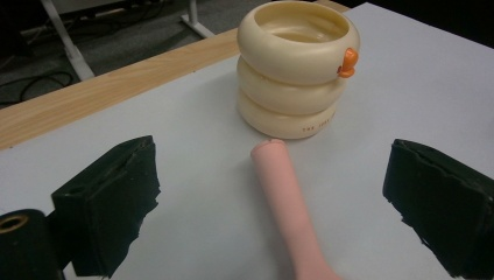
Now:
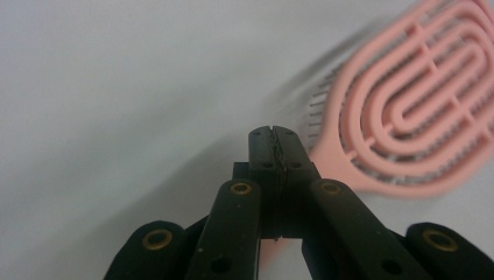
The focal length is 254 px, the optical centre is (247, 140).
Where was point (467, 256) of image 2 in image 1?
on the gripper
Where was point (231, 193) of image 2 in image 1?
on the gripper
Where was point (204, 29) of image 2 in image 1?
[191, 198]
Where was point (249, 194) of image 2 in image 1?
on the gripper
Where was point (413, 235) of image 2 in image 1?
on the gripper
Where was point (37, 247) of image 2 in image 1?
out of view
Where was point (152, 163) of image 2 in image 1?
out of view
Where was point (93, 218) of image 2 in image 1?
out of view
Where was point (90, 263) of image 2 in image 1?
out of view
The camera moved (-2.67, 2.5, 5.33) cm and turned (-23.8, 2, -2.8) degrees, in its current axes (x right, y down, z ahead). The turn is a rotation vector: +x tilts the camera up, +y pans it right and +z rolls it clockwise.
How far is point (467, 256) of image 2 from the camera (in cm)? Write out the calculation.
In image 1: it moves with the camera, so can't triangulate
Depth ≈ 5.3 cm
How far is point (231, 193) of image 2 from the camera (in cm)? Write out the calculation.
In image 1: it moves with the camera, so can't triangulate
Depth ≈ 7.2 cm
